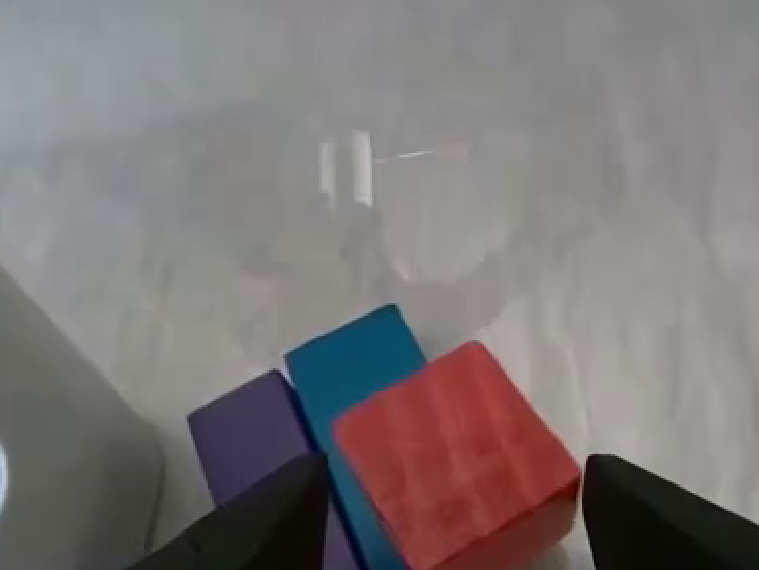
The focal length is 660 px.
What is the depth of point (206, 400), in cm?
17.4
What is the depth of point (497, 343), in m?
0.161
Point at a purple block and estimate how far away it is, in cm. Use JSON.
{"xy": [253, 440], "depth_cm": 14.6}
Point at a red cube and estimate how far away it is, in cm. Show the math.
Position in the image: (456, 473)
Endpoints: (383, 522), (544, 426)
Span in the image = sqrt((544 - 383)^2 + (522 - 426)^2) = 187 px
Physical span ≈ 3.0 cm
Distance from the camera = focal length * physical span / span in the image = 660 * 3.0 / 187 = 10.6 cm
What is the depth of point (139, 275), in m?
0.201
